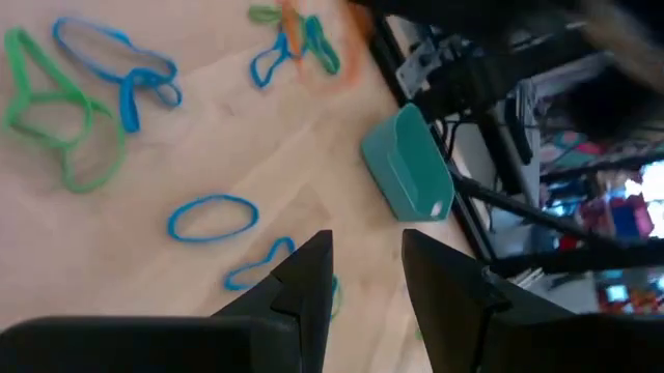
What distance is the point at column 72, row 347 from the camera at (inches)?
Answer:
1.4 in
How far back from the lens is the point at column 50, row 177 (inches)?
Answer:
7.4 in
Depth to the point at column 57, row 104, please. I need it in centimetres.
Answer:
19.8 cm
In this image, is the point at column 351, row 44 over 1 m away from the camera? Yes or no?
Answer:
no
